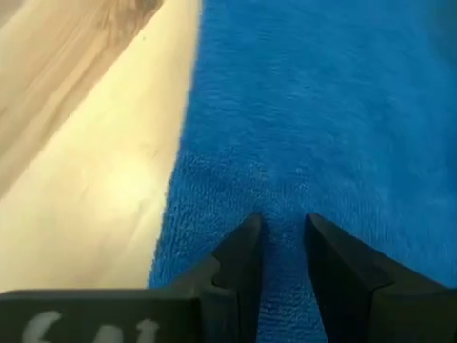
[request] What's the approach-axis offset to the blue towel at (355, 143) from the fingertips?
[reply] 1.7 centimetres.
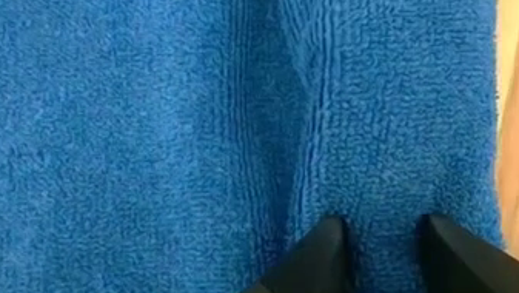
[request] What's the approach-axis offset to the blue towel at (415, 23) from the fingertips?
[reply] 1.6 centimetres.
